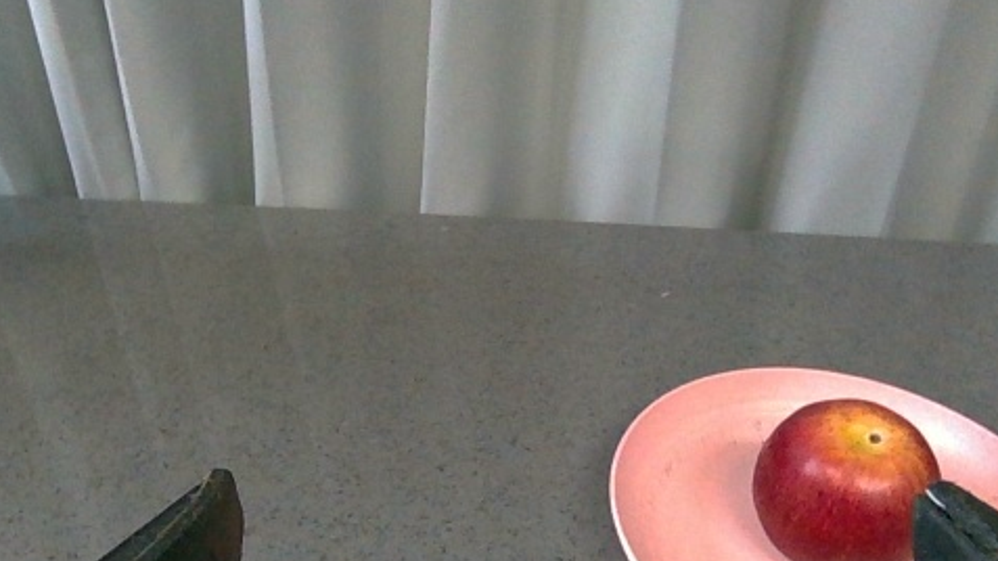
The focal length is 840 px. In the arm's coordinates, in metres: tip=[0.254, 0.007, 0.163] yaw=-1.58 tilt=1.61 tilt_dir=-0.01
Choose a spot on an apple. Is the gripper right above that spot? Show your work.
Apple: pixel (844, 465)
Going straight down, the gripper lands: below the image
Offset right in the image ≈ 0.145 m
Offset up in the image ≈ 0.209 m
Image right, in the arm's axes = (cos(yaw), sin(yaw)) = (cos(-1.58), sin(-1.58)) = (-0.009, -1.000)
Image up, in the arm's axes = (-sin(yaw), cos(yaw)) = (1.000, -0.009)
Move = offset right × image right + offset up × image up = 0.145 × (-0.009, -1.000) + 0.209 × (1.000, -0.009) = (0.208, -0.147) m
Target = tip + move = (0.254, 0.007) + (0.208, -0.147) = (0.462, -0.140) m
Distance to move = √(0.208² + (-0.147)²) = 0.255 m
Lined up (within 0.02 m)? 0.255 ≥ 0.02, so no
